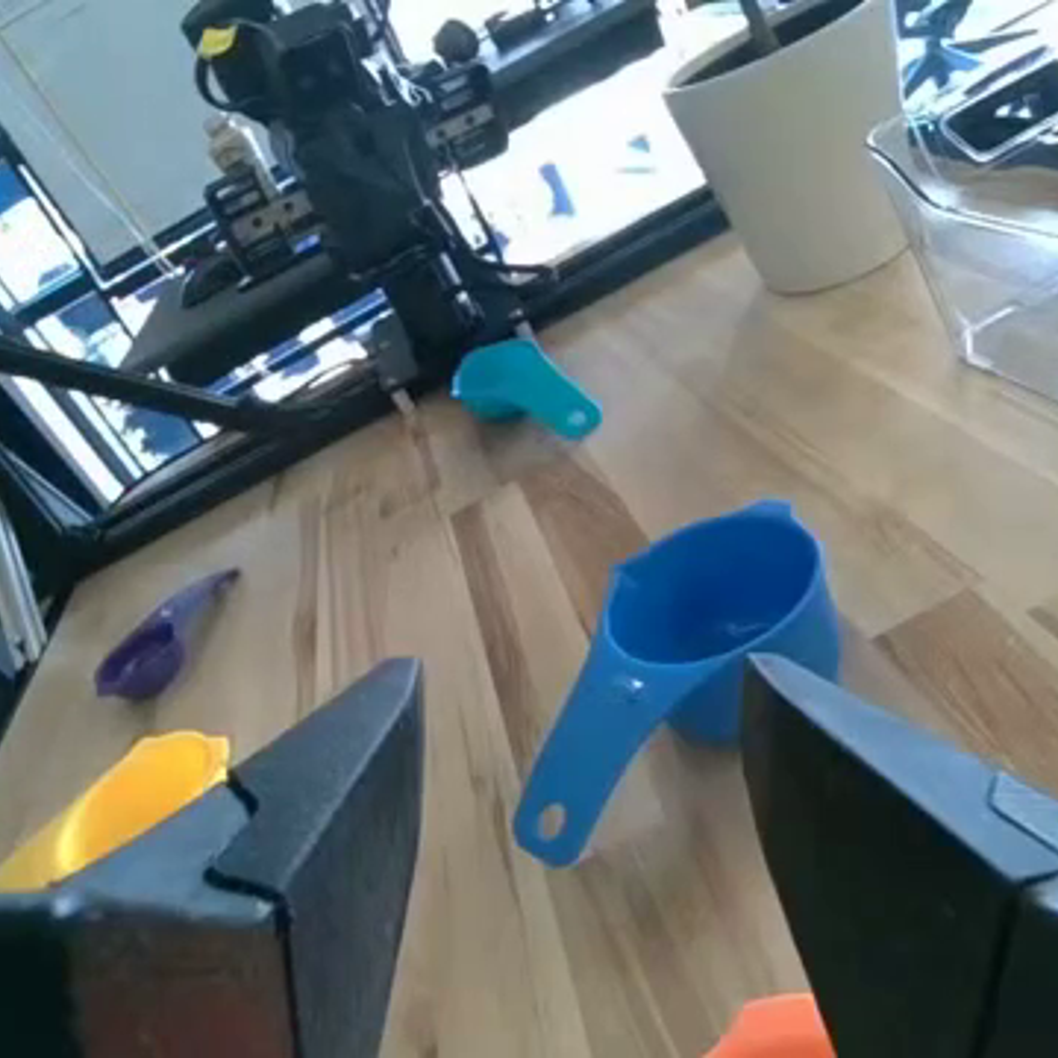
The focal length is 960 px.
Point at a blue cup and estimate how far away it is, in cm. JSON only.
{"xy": [715, 601], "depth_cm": 35.0}
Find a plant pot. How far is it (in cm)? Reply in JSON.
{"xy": [774, 113], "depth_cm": 50.1}
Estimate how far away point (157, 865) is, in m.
0.060
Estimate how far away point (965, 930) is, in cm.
6.4
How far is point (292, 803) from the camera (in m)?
0.069
